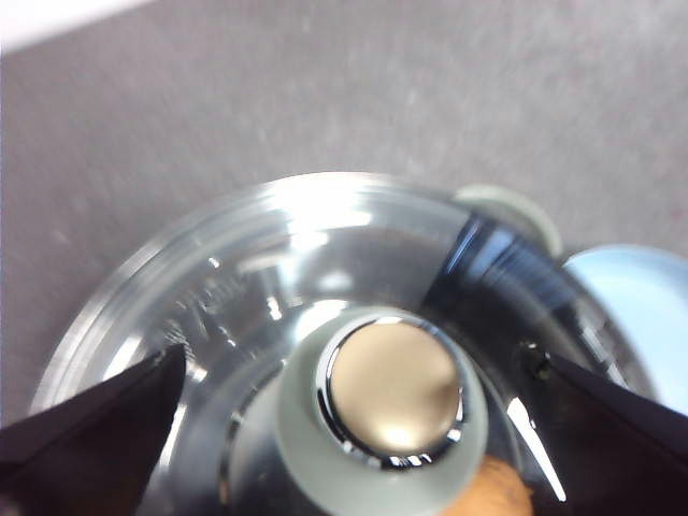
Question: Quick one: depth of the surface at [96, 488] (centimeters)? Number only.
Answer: 9.2

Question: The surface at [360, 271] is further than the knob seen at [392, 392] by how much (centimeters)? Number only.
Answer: 11.7

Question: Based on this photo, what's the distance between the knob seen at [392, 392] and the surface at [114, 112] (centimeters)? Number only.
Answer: 41.1

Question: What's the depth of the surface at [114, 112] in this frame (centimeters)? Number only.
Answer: 44.1

